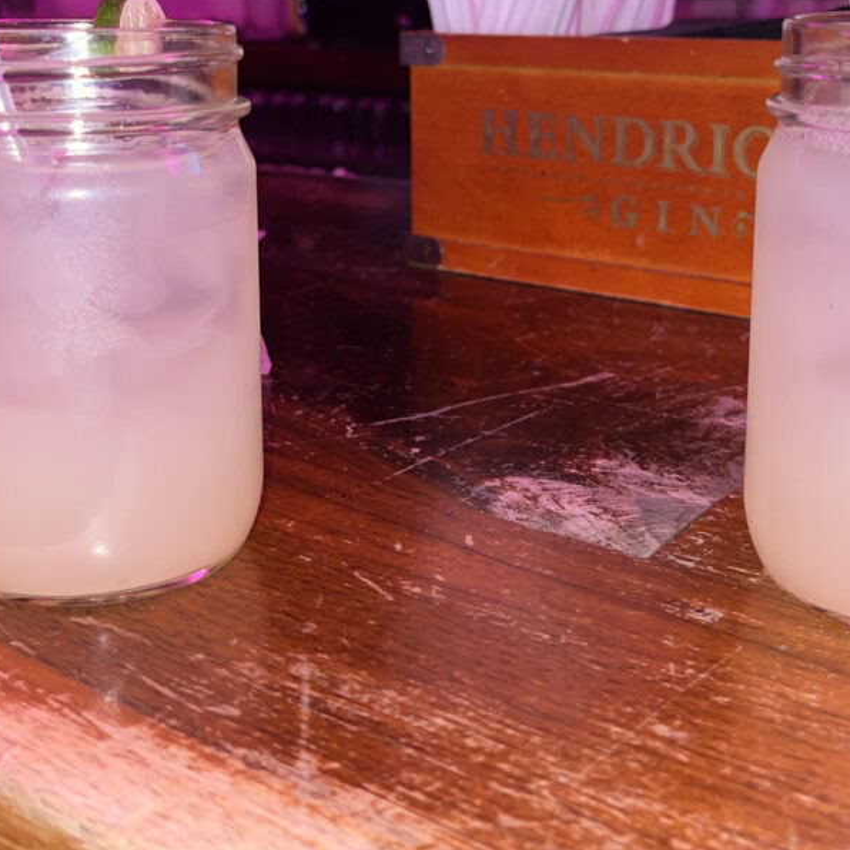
Camera-to-wooden straw holder box range? No need to be exact. Don't use digits. six hundred nine millimetres
